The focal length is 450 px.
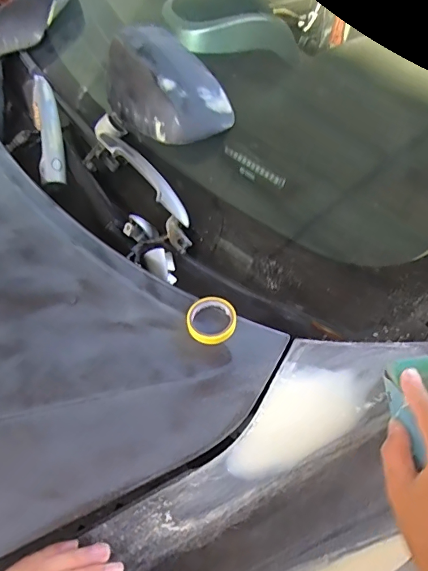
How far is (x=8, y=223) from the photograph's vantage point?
0.543 meters

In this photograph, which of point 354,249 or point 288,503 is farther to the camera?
point 354,249

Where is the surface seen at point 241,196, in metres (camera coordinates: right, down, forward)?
(0.034, -0.109, 0.553)

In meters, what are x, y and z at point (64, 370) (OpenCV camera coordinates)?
(-0.140, 0.080, 0.423)

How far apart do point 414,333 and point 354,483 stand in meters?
0.156

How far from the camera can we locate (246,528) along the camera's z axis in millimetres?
401

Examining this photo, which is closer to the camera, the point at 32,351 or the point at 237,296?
the point at 32,351

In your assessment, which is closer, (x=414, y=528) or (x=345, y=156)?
(x=414, y=528)

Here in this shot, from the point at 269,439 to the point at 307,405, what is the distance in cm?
4.6

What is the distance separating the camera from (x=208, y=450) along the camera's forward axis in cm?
38.8

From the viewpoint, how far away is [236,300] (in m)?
0.520

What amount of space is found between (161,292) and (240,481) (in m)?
0.197

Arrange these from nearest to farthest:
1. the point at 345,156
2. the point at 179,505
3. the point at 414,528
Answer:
1. the point at 414,528
2. the point at 179,505
3. the point at 345,156

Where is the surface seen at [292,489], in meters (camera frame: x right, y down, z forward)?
(0.069, 0.180, 0.399)

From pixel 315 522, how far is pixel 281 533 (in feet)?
0.130

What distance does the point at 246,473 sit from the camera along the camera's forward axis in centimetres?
38.9

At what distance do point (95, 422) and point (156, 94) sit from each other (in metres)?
0.395

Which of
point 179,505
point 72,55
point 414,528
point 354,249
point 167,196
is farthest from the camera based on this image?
point 72,55

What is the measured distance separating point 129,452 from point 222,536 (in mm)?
113

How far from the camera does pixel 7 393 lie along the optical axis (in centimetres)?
41.1

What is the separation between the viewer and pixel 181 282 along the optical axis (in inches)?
21.73

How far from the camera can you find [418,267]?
0.459 meters

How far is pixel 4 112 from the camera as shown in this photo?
75.3cm
